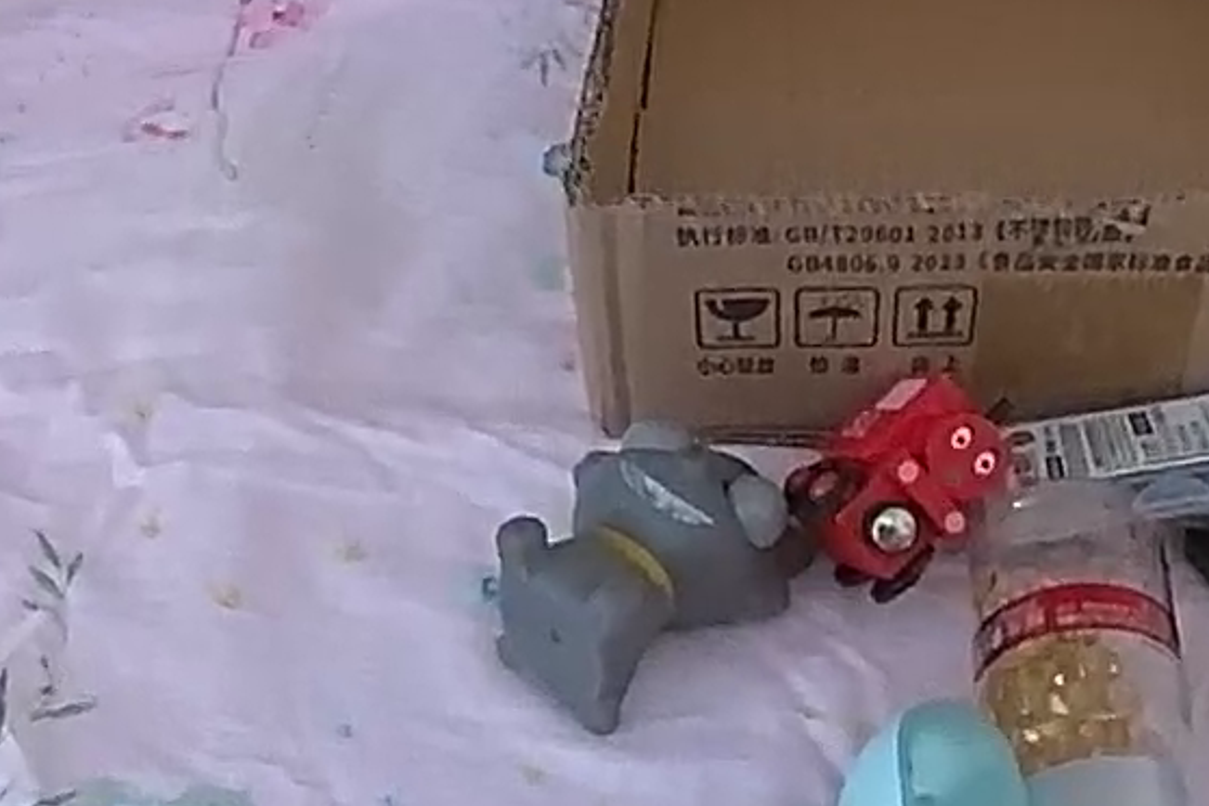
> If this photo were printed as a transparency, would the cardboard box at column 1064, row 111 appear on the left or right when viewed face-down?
Left
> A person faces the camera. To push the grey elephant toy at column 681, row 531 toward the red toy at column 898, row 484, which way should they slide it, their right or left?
Left
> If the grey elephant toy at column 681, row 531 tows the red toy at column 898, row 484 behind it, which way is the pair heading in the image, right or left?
Left
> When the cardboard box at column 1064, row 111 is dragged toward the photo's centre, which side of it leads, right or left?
Left
